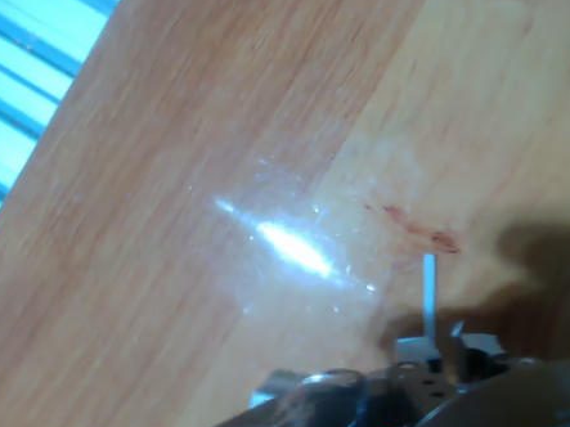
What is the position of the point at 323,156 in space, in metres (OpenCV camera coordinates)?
(0.023, -0.034, 0.348)

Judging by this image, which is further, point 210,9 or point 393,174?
point 210,9

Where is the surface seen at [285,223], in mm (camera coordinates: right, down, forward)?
(0, 6, 351)

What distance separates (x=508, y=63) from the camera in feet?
1.082

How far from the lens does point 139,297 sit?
1.197ft

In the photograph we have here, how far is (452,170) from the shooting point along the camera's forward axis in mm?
334

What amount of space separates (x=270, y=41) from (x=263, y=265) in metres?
0.135

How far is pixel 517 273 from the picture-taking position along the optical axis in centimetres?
32.6

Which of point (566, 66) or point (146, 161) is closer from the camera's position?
point (566, 66)

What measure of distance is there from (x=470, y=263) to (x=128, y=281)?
0.677 ft

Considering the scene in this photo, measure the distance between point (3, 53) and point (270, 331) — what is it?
0.791 feet

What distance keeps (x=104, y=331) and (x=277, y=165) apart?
14.6cm

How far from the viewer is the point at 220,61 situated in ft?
1.183

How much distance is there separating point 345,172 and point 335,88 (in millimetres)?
51

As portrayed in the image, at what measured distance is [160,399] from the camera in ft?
1.184

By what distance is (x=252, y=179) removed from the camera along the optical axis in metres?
0.355

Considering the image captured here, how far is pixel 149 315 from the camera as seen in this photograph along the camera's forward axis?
1.193ft

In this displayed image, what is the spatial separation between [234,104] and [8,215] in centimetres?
15.7

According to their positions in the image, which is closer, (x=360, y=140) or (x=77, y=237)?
(x=360, y=140)

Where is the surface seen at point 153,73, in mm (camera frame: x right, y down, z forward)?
(-79, -85, 368)

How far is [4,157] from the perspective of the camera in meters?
0.384
